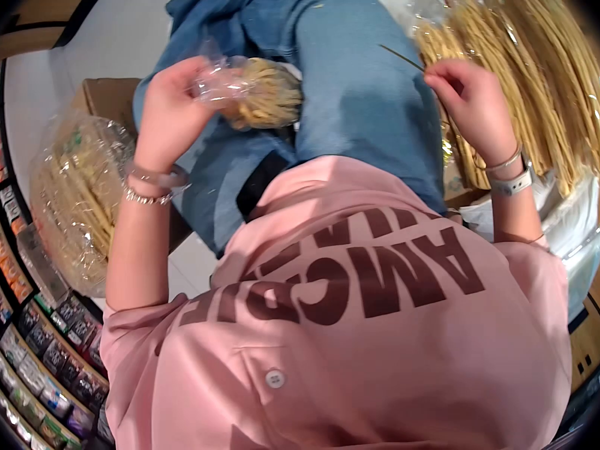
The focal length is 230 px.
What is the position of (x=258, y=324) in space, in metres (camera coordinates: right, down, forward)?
(-0.025, 0.060, 0.129)

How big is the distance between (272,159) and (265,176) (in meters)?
0.032

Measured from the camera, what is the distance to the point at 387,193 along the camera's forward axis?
0.253 m

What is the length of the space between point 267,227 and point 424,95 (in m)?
0.249

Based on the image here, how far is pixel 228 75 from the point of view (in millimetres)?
155

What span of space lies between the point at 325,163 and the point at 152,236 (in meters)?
0.212

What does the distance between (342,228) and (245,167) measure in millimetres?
189

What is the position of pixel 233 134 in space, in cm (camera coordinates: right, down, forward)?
(-10.0, -13.6, 32.0)

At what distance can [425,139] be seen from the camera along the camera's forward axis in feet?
0.785

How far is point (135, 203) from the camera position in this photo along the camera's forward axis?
158 millimetres

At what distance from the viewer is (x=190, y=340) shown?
0.126m

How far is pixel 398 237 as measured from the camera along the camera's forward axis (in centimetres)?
16.6

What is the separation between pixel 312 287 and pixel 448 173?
448 mm

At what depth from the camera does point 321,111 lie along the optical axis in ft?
0.885

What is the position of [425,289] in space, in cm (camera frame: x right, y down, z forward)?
(7.1, 3.6, 11.3)

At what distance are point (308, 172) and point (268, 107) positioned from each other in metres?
0.096

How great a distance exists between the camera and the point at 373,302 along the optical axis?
118 mm

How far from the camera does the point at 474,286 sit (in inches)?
4.29
